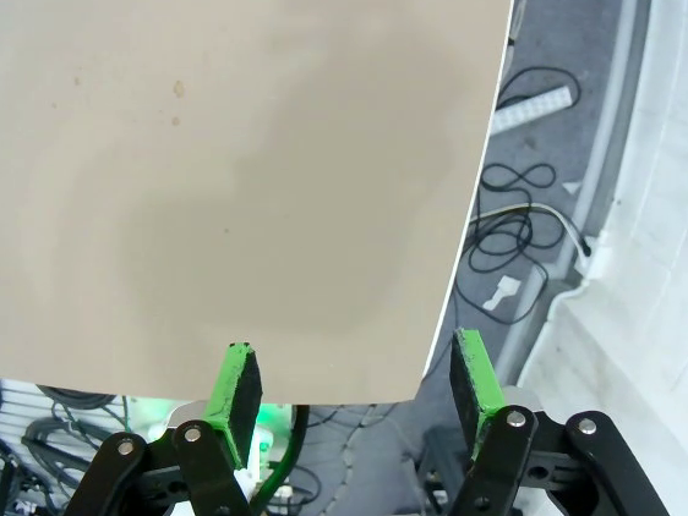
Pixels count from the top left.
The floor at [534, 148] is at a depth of 52.4 inches.
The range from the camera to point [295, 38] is 10.4 inches.
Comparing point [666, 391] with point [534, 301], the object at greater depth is point [534, 301].
